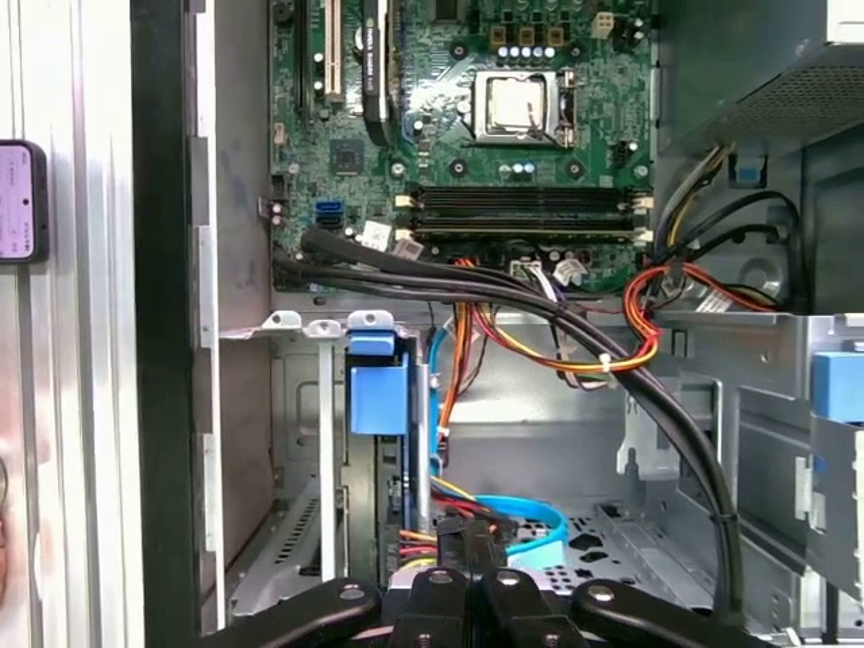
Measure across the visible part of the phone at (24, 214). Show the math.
Real size ≈ 7.9 cm
Edges: (24, 141), (24, 263)
Apparent size = 263 − 141 = 122 px
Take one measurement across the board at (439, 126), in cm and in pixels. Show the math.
Real size ≈ 24.6 cm
Edges: (270, 126), (651, 126)
Apparent size = 651 − 270 = 381 px
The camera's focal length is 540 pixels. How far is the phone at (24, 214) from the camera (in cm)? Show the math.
Distance from the camera = focal length × real size / apparent size = 540 × 7.9 / 122 = 35.0 cm
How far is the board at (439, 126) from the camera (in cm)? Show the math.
Distance from the camera = focal length × real size / apparent size = 540 × 24.6 / 381 = 34.9 cm
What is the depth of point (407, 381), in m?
0.210
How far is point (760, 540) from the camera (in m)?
0.236
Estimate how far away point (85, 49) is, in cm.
35.1
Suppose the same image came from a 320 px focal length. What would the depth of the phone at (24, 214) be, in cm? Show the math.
Distance from the camera = focal length × real size / apparent size = 320 × 7.9 / 122 = 20.7 cm
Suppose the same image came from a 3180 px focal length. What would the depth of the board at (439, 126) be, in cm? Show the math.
Distance from the camera = focal length × real size / apparent size = 3180 × 24.6 / 381 = 205.3 cm
